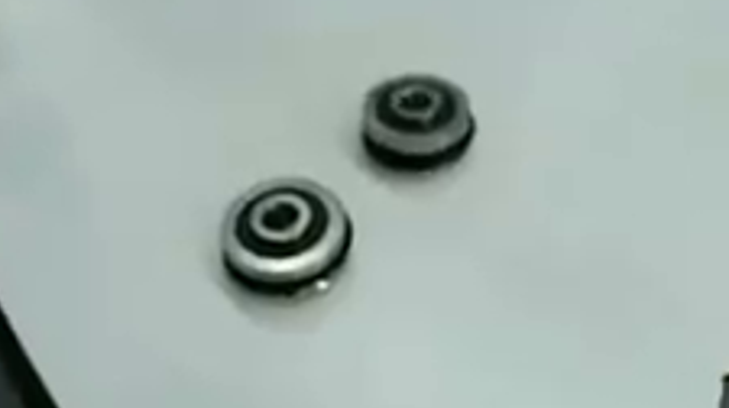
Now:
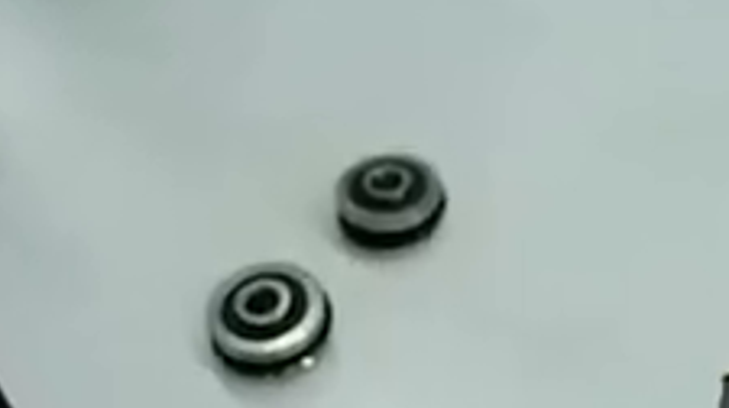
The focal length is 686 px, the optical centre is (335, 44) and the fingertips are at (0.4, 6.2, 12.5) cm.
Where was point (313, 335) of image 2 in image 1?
[331, 256]
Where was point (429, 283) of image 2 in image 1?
[451, 211]
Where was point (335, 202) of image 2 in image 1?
[360, 119]
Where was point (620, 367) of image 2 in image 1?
[642, 316]
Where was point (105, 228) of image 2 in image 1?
[117, 137]
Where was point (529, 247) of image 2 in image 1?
[556, 183]
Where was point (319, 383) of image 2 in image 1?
[333, 308]
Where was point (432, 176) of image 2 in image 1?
[461, 101]
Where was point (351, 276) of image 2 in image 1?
[373, 197]
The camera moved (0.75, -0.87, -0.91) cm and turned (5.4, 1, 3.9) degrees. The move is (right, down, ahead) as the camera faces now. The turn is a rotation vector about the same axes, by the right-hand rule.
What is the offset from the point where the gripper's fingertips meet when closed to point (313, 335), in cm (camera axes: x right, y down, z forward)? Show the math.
Same point in image 1: (331, 256)
Lens distortion: significant, but it mostly cancels in the depth
Corrected for the turn = (331, 256) rotated by (-5.4, -1, -3.9) degrees = (336, 329)
Shift in x = 336 - 313 = 23 px
Pixels from centre = 336 - 335 = 1 px
Depth = (focal length × move right - pixels from centre × move ahead) / shift = (686 × 0.75 - 1 × (-0.91)) / 23 = (514.5 - (-0.91)) / 23 = 515.41 / 23 = 22.4 cm
Right of the camera ≈ -0.7 cm
Down from the camera ≈ 10.2 cm
From the fingertips = (right, down, depth) - fingertips = (-0.7, 10.2, 22.4) - (0.4, 6.2, 12.5) = (-1.1, 4.0, 9.9) cm
Between the fingers? no
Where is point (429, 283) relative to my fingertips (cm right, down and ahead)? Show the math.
Same point in image 1: (451, 211)
Lens distortion: small
Corrected for the turn = (451, 211) rotated by (-5.4, -1, -3.9) degrees = (455, 272)
Shift in x = 455 - 429 = 26 px
Pixels from centre = 455 - 335 = 120 px
Depth = (focal length × move right - pixels from centre × move ahead) / shift = (686 × 0.75 - 120 × (-0.91)) / 26 = (514.5 - (-109.2)) / 26 = 623.7 / 26 = 24.0 cm
Right of the camera ≈ 3.5 cm
Down from the camera ≈ 8.8 cm
From the fingertips = (right, down, depth) - fingertips = (3.5, 8.8, 24.0) - (0.4, 6.2, 12.5) = (3.1, 2.6, 11.5) cm
Between the fingers? no
